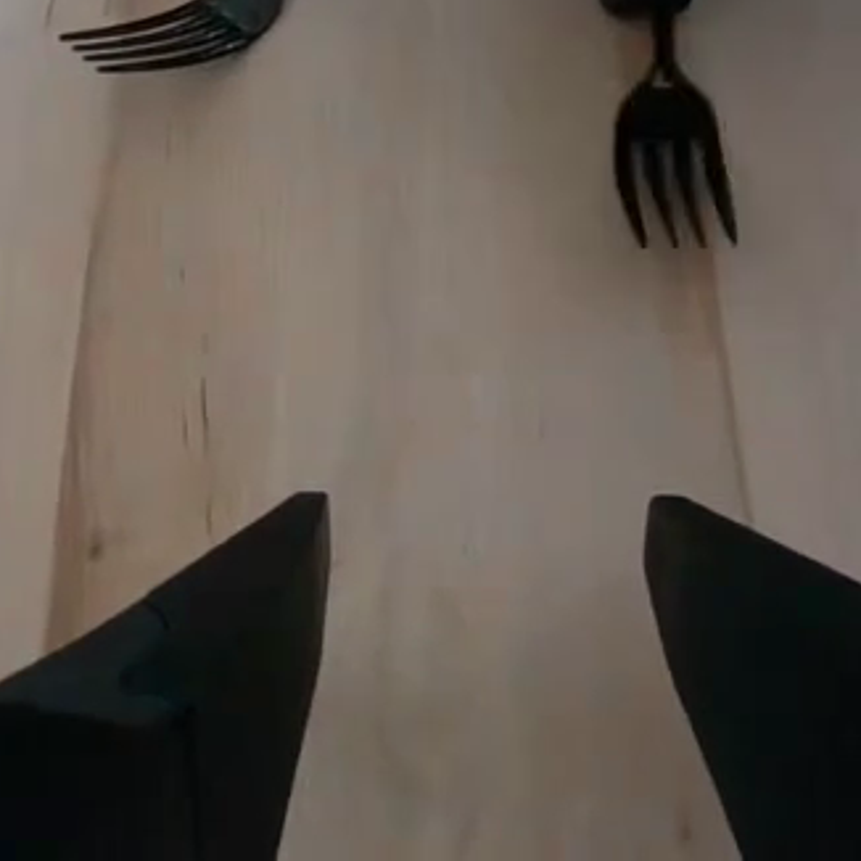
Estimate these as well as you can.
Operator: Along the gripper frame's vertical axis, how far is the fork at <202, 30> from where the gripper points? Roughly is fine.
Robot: 3 inches up
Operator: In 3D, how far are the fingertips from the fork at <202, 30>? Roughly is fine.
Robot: 7 inches
